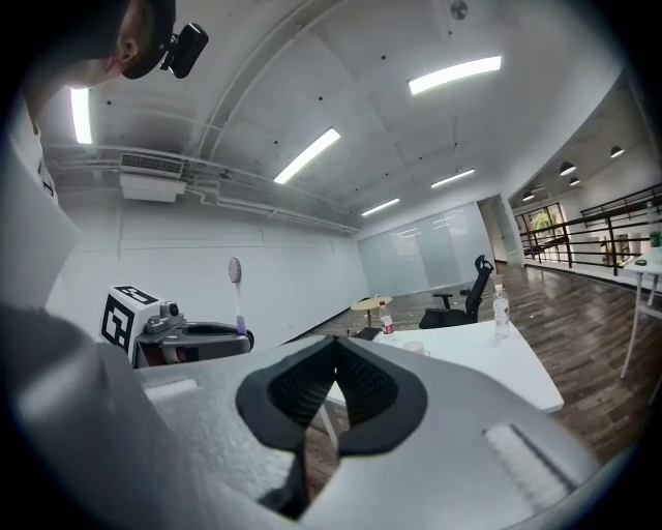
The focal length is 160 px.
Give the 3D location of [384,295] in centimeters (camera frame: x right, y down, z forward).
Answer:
(168.6, 119.2, 537.8)

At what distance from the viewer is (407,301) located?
409.6 cm

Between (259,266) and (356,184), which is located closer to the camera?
(259,266)

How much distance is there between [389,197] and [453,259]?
287.9 centimetres

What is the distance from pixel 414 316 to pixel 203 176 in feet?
14.65

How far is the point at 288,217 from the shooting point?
128.51 inches

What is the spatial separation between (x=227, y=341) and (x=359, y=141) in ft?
11.70

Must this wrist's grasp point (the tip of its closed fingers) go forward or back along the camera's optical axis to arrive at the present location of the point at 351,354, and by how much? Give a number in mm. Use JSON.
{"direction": "back", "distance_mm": 20}

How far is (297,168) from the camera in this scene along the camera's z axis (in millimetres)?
1941

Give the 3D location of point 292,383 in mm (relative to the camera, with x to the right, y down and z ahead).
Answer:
(-22, 59, 63)

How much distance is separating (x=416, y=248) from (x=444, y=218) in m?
1.28

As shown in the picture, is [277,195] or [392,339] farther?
[277,195]

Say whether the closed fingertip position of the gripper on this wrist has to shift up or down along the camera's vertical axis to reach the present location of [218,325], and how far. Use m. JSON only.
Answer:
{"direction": "down", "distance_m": 0.031}

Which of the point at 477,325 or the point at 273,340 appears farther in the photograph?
the point at 273,340

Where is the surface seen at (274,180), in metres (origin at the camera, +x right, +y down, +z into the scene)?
(-0.925, -1.208, 2.066)

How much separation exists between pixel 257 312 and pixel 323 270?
2077 mm

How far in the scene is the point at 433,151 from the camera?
313.1cm

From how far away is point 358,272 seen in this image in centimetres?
552.9

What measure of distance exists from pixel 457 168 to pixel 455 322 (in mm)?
4845

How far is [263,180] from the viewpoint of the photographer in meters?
2.84

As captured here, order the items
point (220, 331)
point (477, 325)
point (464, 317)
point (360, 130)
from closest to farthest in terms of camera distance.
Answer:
point (220, 331)
point (477, 325)
point (464, 317)
point (360, 130)

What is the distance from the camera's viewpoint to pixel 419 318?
2.70 metres

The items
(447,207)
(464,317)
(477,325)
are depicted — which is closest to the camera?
(477,325)

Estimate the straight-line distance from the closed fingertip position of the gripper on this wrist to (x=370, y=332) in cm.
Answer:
93.1

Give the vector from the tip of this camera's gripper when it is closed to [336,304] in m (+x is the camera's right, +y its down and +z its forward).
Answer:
(-0.004, 1.147, 4.182)

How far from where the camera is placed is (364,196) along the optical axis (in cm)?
453.7

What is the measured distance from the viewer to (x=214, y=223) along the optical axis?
2.36 m
